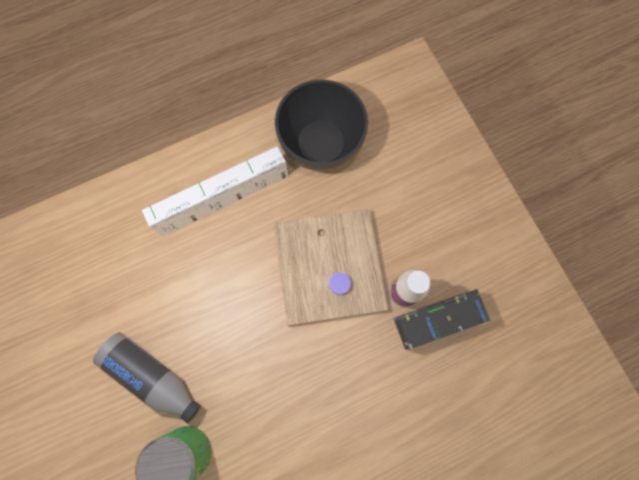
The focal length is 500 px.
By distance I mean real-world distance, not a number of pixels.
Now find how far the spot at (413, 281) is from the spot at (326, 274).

15 cm

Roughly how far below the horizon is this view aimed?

77°

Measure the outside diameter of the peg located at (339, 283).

3 cm

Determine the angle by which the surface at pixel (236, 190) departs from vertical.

1°

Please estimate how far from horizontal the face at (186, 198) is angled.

0°

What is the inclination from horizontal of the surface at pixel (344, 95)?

83°

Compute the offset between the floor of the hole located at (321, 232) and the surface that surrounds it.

1 cm

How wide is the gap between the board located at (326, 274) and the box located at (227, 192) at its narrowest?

6 cm

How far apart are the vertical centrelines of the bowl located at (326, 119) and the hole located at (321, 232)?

16 cm

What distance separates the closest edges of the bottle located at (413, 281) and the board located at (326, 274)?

1 cm

